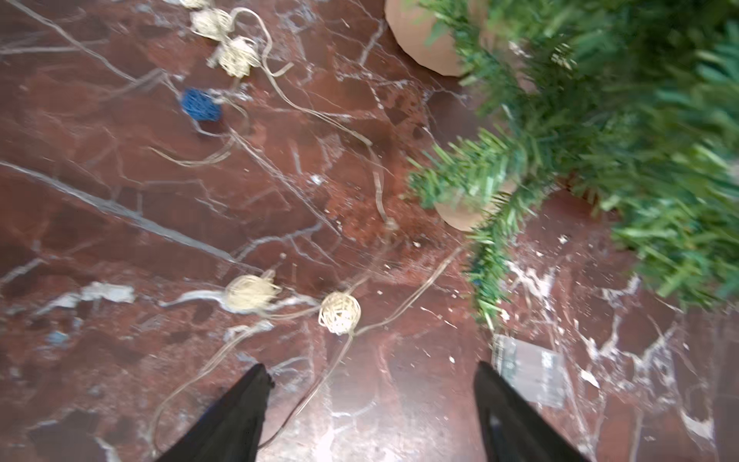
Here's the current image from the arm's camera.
The distance from the fingertips to the blue ball near x=198, y=106 is 24.5 cm.
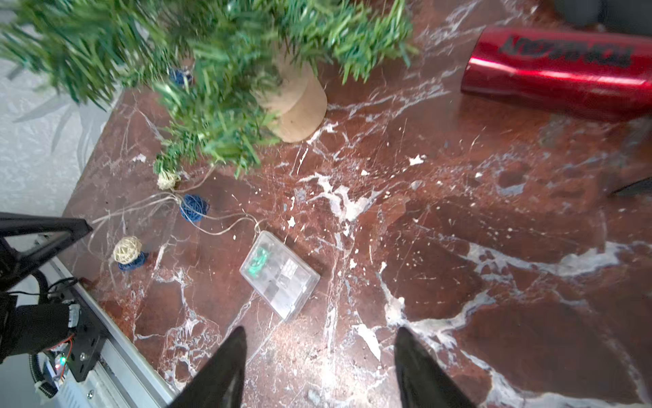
The distance from the fingertips to the red bottle near x=574, y=72 is 22.4 cm.
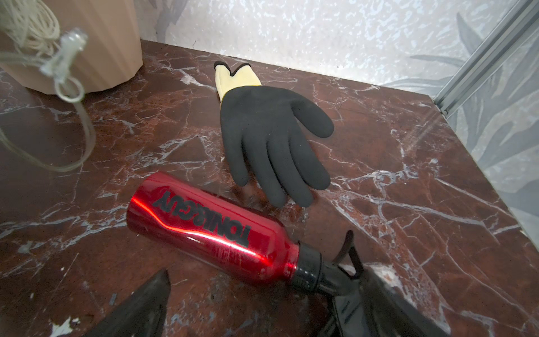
The distance from the fingertips to the black glove near x=261, y=129 is 14.5 cm.
